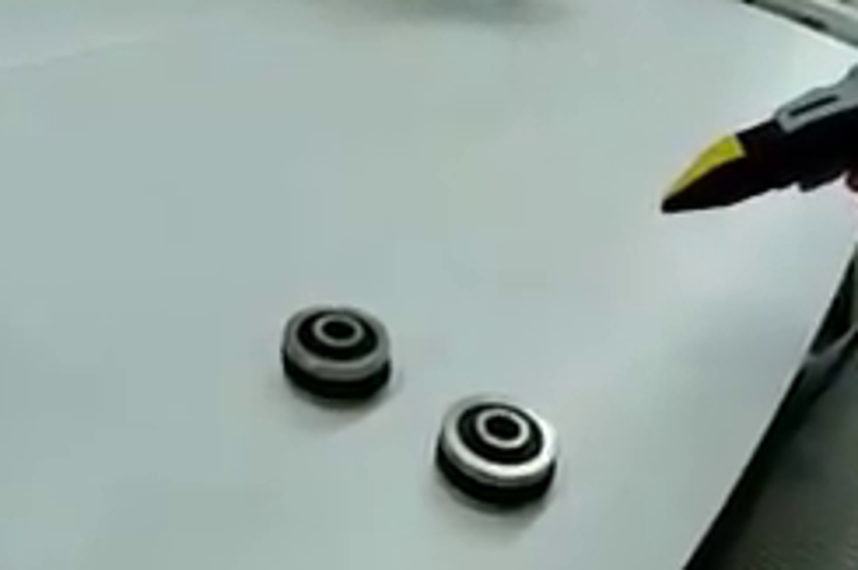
Input: Where along the depth axis is the small metal wheel at pixel [337, 347], counting from the camera?
Output: 275 mm
Input: narrower than 22 mm, the small metal wheel at pixel [337, 347]?
Output: No
